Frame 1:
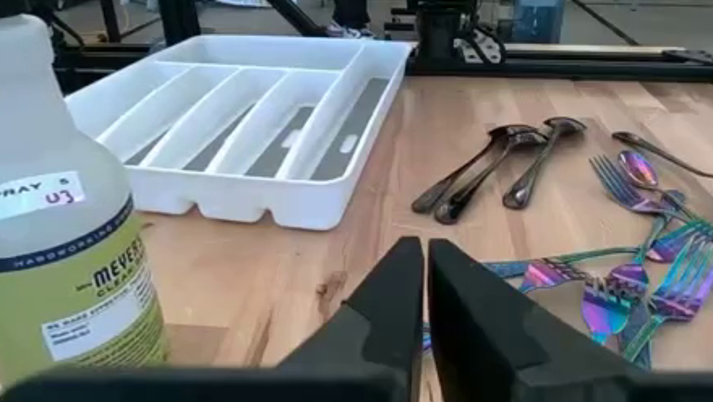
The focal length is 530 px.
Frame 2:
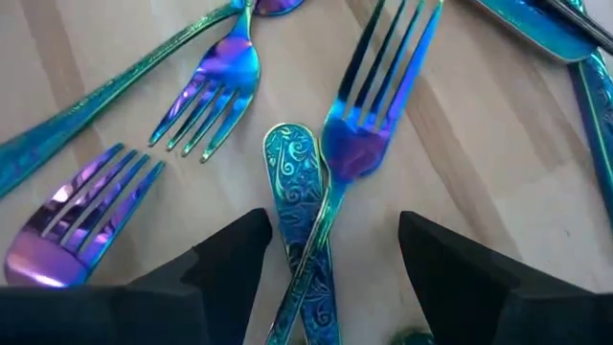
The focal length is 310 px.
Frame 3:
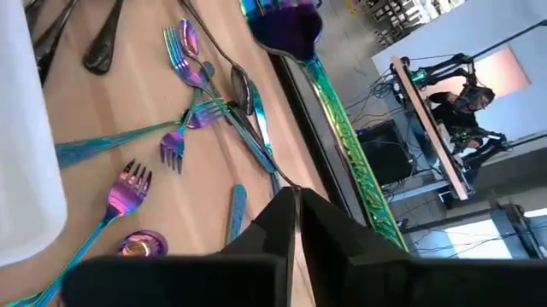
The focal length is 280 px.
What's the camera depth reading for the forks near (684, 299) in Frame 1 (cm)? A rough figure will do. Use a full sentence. The forks near (684, 299) in Frame 1 sits 31 centimeters from the camera.
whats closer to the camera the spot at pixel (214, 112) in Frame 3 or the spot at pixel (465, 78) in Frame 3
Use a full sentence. The nearer to the camera, of the spot at pixel (214, 112) in Frame 3 and the spot at pixel (465, 78) in Frame 3, is the spot at pixel (214, 112) in Frame 3.
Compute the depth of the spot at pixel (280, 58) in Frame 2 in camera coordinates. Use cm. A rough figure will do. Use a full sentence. The distance from the camera to the spot at pixel (280, 58) in Frame 2 is 12 centimeters.
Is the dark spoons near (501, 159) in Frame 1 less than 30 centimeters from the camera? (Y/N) N.
